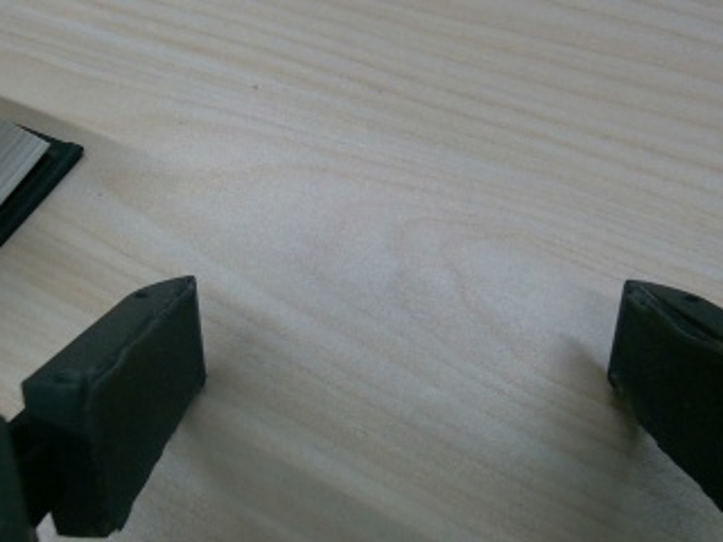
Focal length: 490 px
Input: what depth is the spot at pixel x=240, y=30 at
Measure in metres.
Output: 0.15 metres.
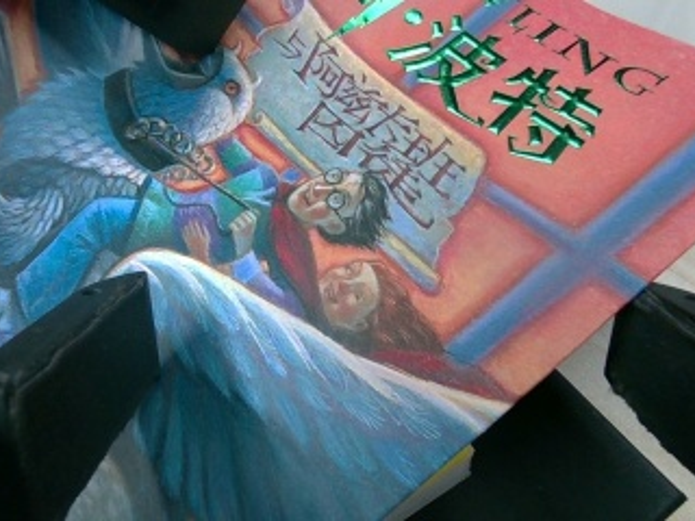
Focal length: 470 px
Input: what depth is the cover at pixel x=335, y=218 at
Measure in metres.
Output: 0.09 metres.
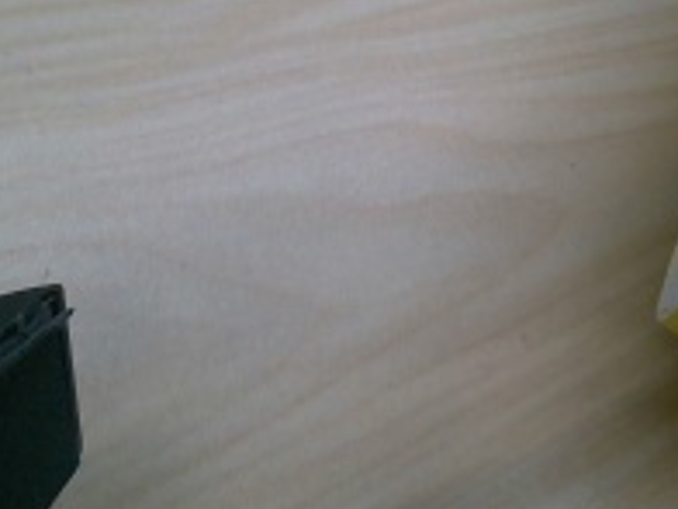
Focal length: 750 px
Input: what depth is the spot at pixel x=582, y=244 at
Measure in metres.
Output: 0.15 metres.
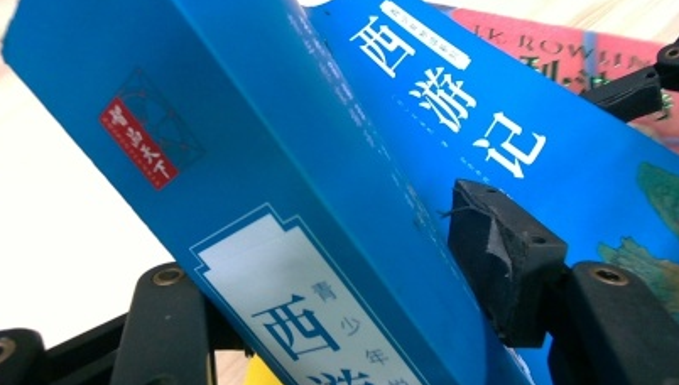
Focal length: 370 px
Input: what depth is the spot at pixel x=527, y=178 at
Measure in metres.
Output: 0.15 metres.
